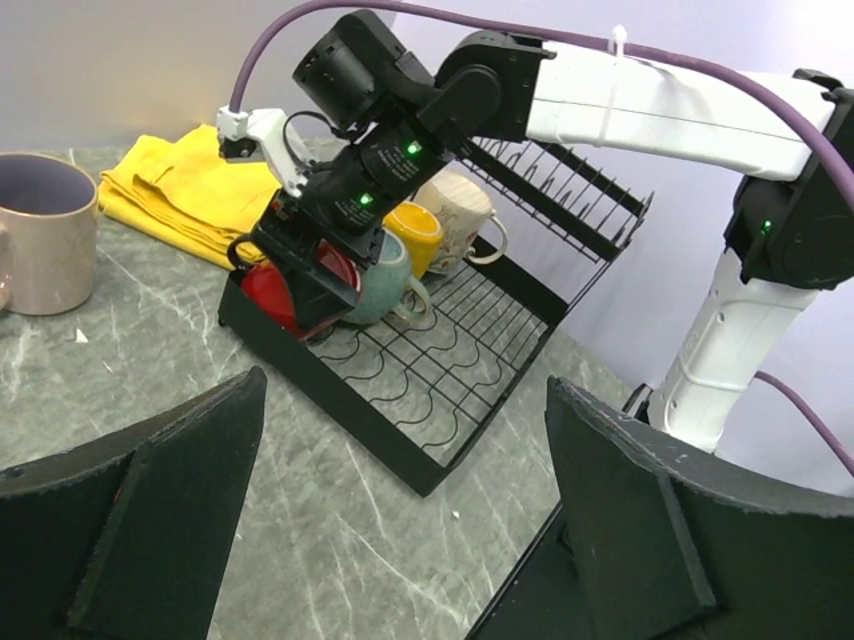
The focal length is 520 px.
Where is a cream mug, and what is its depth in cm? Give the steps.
Location: (48, 199)
Edges: (48, 157), (48, 313)
Apparent span = 313 - 157 = 156 px
Physical span ≈ 13.5 cm
Distance from the camera = focal length × physical span / apparent span = 520 × 13.5 / 156 = 45.0 cm
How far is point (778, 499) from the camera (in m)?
0.063
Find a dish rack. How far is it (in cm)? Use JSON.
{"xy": [416, 392], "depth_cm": 57.5}
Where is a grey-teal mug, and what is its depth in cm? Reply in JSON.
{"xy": [387, 280], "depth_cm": 56.0}
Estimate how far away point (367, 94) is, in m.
0.356
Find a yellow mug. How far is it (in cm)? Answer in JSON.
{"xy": [410, 220], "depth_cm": 65.1}
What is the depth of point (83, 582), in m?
0.072
